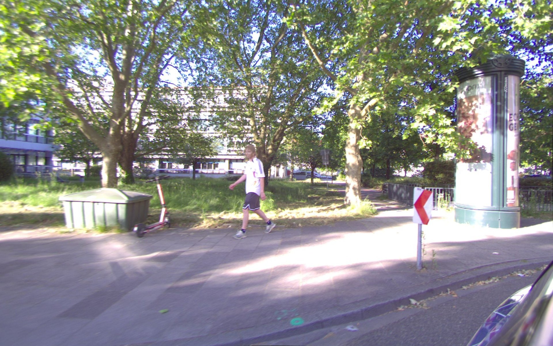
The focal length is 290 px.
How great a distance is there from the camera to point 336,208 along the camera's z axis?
1004 cm

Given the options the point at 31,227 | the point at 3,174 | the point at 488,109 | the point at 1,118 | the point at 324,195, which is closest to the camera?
the point at 31,227

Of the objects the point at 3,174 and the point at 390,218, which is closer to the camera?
the point at 390,218

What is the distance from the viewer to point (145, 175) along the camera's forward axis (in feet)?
166

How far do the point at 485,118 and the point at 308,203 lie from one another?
6.87m

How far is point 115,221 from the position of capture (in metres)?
6.32

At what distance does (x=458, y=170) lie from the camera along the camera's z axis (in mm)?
8525

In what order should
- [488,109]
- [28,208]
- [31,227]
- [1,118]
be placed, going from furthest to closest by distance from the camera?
1. [1,118]
2. [28,208]
3. [488,109]
4. [31,227]

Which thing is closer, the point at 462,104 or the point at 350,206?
the point at 462,104

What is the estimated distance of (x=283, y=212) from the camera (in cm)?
885

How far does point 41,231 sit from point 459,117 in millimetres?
11265

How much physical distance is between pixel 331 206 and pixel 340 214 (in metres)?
2.23

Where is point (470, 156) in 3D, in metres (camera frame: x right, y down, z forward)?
(5.59, -0.36, 8.10)

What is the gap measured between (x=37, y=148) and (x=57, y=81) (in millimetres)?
38501

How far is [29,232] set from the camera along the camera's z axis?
6.22 metres

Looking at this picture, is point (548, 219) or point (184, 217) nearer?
point (184, 217)

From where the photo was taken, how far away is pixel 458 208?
836cm

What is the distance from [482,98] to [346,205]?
198 inches

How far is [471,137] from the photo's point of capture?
735 centimetres

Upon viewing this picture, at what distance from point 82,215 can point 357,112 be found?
891 cm

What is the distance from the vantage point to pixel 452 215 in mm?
9492

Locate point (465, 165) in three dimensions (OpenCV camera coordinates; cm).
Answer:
(552, -13, 821)

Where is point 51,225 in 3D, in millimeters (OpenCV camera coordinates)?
(-5372, 1294, 6948)
